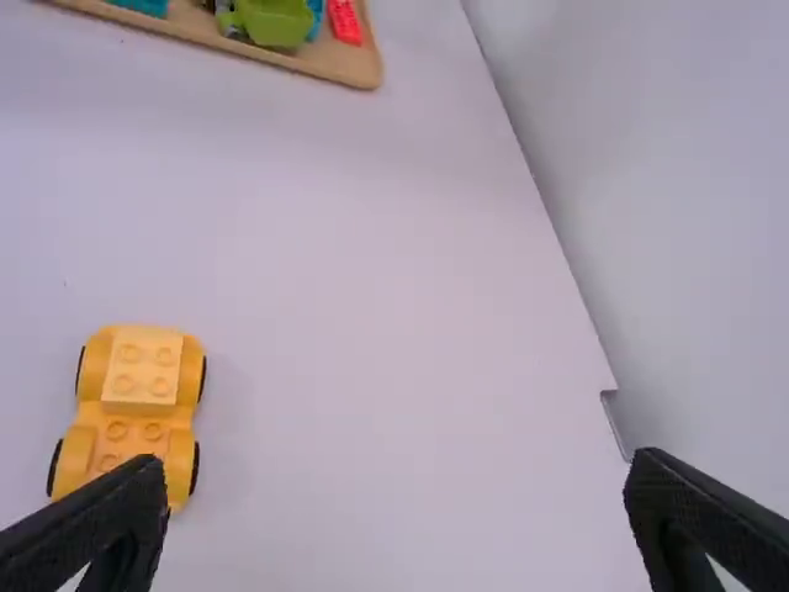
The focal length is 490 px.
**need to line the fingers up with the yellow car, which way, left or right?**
left

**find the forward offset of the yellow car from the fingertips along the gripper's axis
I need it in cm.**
12.1

